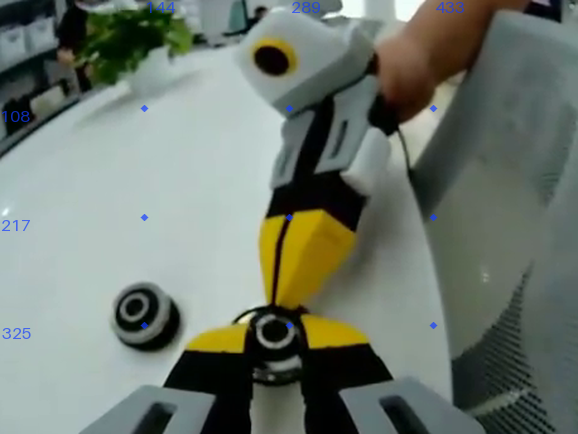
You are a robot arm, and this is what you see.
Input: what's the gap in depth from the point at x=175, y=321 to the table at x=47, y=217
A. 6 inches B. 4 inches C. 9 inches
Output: B
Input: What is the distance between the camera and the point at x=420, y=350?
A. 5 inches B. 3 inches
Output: A
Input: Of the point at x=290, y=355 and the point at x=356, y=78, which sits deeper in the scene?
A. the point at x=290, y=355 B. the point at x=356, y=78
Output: B
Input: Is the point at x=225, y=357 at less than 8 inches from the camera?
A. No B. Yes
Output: B
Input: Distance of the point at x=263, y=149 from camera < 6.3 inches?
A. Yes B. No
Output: B
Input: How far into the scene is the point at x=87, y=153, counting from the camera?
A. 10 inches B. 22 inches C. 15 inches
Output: C
